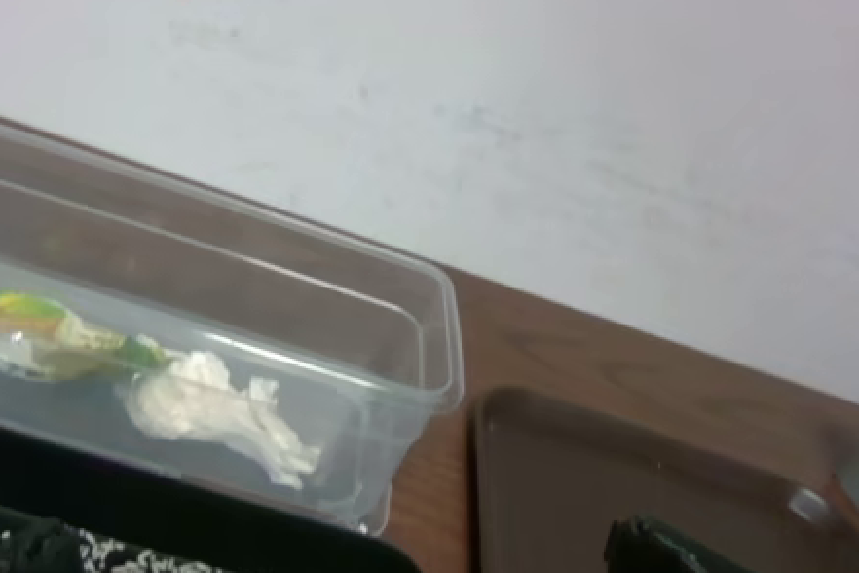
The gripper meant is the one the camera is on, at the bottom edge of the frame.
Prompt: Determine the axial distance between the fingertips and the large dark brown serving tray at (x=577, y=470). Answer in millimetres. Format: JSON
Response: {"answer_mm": 268}

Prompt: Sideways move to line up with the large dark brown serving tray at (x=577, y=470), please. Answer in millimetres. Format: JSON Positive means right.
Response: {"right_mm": 158}

